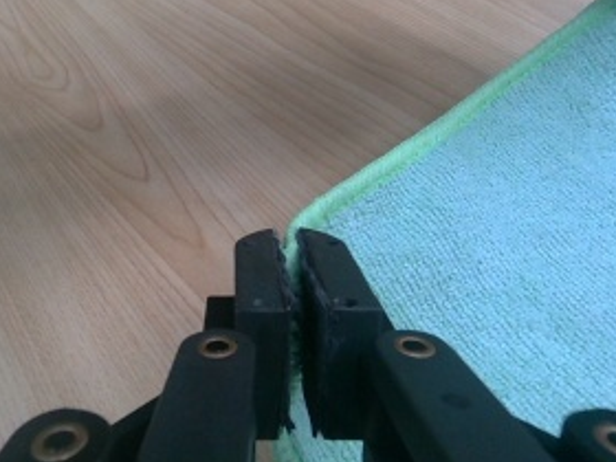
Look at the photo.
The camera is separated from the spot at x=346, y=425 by 8.1 cm.
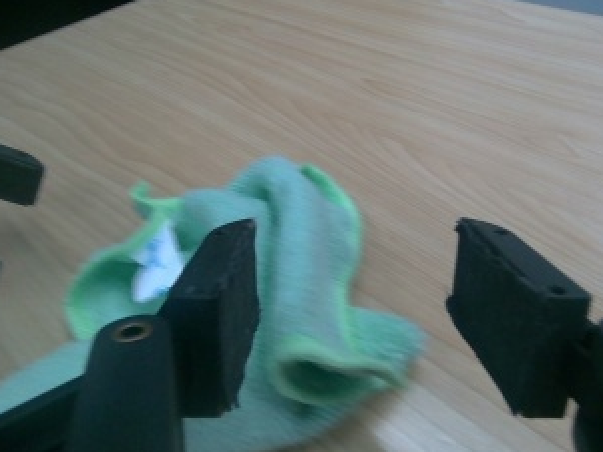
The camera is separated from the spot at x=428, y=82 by 31.3 cm.
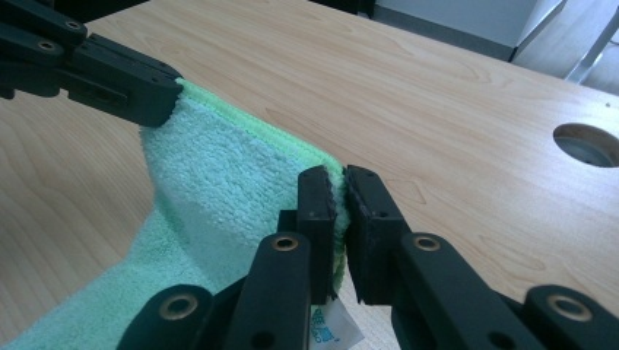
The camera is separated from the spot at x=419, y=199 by 21.4 cm.
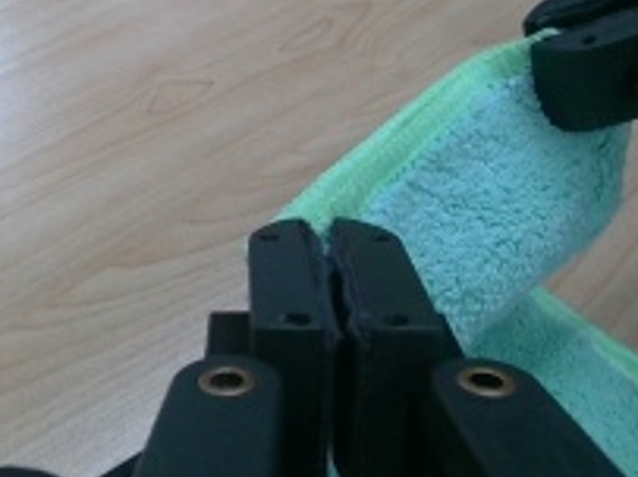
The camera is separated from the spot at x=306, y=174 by 25.1 cm.
